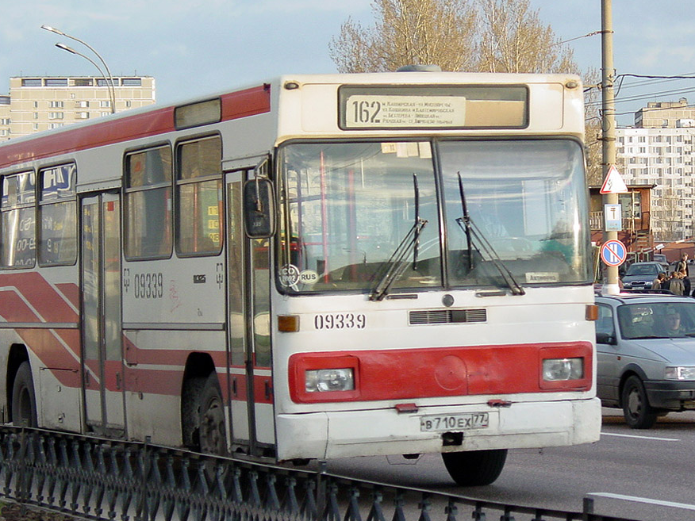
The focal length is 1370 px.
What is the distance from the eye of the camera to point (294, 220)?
881cm

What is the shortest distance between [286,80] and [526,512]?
4396mm

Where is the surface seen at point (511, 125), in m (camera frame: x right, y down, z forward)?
(1.12, -0.92, 9.40)

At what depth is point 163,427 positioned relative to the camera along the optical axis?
421 inches

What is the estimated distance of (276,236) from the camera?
8.81 meters

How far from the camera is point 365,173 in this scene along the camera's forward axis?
352 inches

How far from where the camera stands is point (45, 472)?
9.02 metres

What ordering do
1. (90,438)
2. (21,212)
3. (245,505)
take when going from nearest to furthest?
(245,505) < (90,438) < (21,212)

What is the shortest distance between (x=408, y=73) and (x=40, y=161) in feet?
16.3

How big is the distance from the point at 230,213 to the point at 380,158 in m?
1.24

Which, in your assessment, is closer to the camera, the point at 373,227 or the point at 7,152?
the point at 373,227

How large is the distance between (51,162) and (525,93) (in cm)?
517

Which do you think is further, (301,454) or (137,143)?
(137,143)

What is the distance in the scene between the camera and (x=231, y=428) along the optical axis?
963 centimetres

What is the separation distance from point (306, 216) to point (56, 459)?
88.8 inches

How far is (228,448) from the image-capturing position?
9690mm

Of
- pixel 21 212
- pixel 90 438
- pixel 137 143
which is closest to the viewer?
pixel 90 438

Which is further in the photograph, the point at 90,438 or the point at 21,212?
the point at 21,212

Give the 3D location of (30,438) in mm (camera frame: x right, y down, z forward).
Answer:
(-2134, 1196, 9220)

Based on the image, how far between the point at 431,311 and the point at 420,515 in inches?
127

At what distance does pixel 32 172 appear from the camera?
1321 cm

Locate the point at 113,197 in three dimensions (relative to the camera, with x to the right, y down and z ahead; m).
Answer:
(-1.95, -0.53, 11.45)

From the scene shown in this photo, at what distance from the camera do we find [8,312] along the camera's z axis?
1382cm
